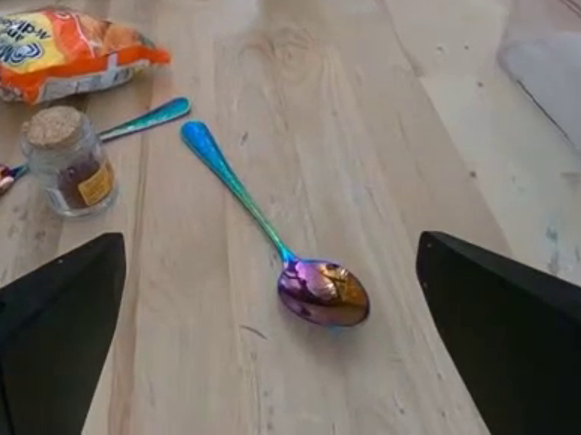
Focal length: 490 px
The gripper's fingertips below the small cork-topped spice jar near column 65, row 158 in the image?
Yes.
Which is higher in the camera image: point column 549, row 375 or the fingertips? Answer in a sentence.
In the camera image, the fingertips appear higher than point column 549, row 375.
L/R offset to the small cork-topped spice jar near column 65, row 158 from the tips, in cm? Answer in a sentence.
To line the gripper up with the small cork-topped spice jar near column 65, row 158, it needs to move 9.2cm to the left.
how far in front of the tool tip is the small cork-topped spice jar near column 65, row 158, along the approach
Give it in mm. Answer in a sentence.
In the pointing direction, the distance still to close between the jaws and the small cork-topped spice jar near column 65, row 158 is 139mm.
